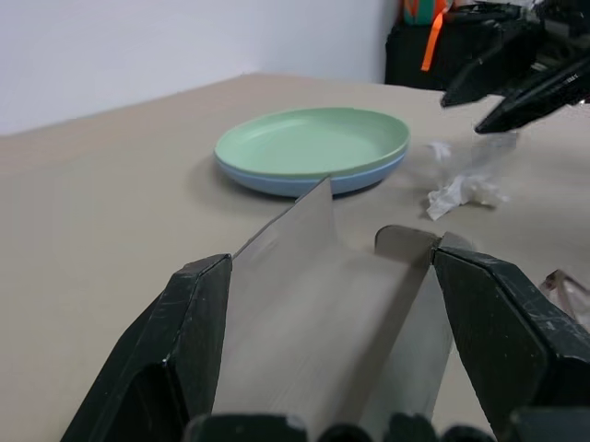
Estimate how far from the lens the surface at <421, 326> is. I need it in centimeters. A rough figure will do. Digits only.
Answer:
15
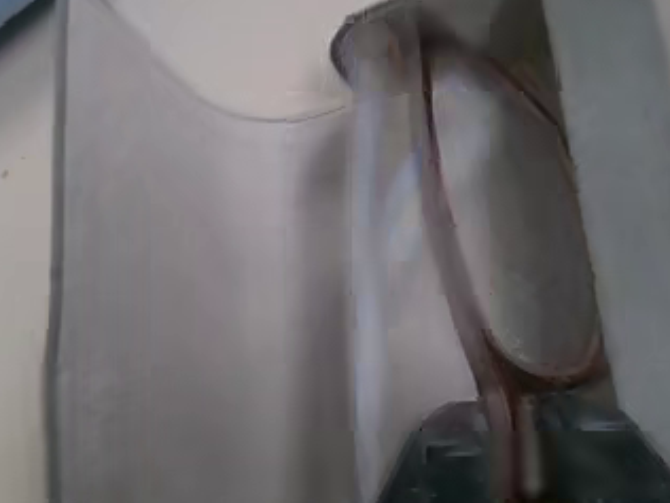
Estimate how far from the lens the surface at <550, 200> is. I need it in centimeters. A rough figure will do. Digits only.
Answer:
14
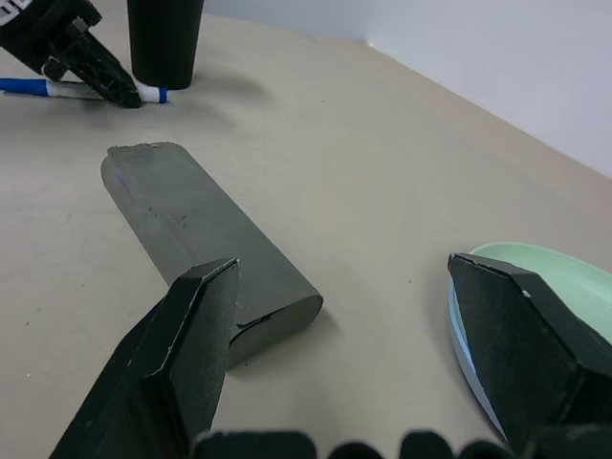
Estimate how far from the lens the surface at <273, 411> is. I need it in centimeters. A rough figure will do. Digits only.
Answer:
16
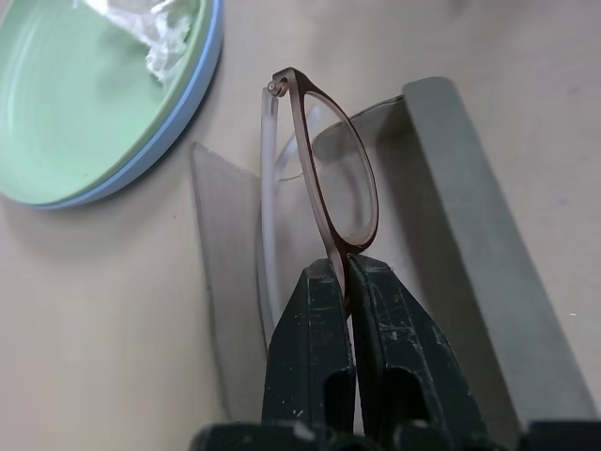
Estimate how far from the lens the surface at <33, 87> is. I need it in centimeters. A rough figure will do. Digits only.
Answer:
25
